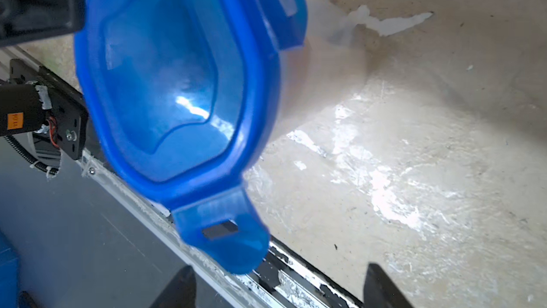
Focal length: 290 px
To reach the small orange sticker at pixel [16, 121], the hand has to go left.
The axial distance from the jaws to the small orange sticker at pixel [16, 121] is 27.2 centimetres.
